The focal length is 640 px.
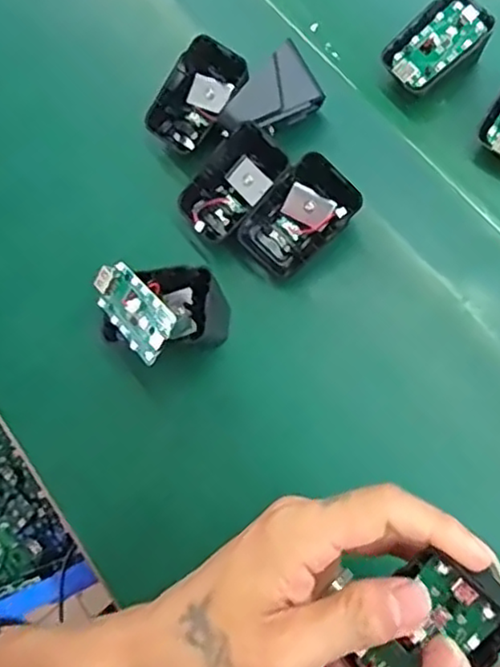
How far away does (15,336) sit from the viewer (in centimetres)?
40.5

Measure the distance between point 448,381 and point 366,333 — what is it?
0.05m

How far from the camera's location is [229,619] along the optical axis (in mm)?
241

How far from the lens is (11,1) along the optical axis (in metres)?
0.48

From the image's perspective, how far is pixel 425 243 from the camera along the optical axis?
0.38m

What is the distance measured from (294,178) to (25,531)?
550 mm

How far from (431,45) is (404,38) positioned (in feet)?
0.06

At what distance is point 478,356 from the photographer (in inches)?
13.88

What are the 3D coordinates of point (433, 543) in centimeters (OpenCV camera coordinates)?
(6.8, 7.6, 23.3)

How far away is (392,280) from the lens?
373 millimetres

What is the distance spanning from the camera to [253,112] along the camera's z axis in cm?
38.0

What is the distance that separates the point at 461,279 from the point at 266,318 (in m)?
0.12

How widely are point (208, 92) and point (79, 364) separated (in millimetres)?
187

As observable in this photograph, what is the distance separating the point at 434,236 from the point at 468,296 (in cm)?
4.3

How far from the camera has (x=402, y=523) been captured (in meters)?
0.23

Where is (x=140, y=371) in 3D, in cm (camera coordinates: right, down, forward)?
(-6.0, 2.0, 38.9)

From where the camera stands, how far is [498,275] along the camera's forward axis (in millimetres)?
357

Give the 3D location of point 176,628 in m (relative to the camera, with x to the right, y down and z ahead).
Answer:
(-0.024, 0.107, 0.249)
